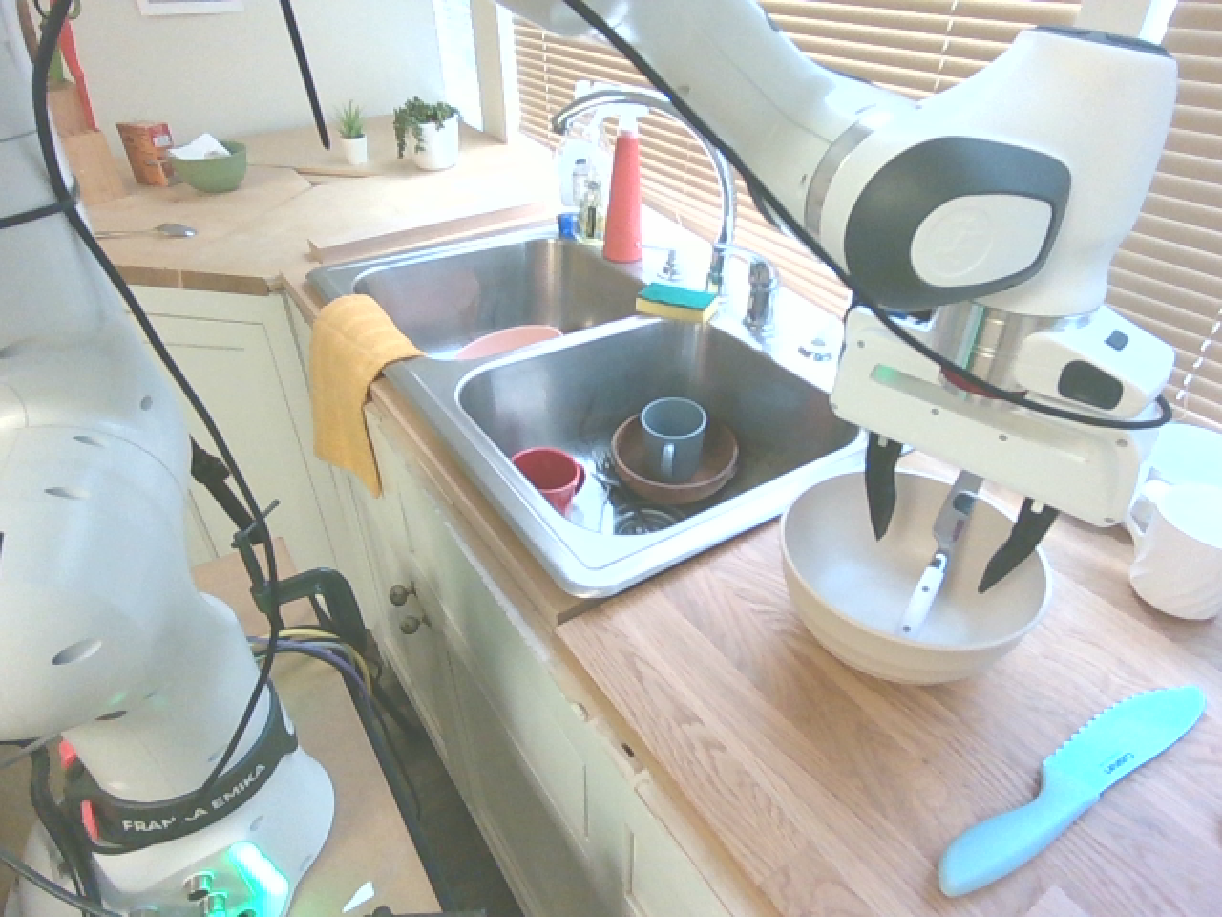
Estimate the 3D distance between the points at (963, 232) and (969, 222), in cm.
0.5
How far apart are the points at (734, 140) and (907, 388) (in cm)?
20.0
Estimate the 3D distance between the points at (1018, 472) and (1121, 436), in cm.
6.8
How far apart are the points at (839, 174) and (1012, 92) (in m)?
0.083
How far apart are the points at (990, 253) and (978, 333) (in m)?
0.079
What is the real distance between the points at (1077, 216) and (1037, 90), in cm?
6.6
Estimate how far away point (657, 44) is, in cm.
37.8
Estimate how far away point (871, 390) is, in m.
0.525
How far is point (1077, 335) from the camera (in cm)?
41.2
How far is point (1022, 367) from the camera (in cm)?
42.3
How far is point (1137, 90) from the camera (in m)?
0.346
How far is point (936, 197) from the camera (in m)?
0.341
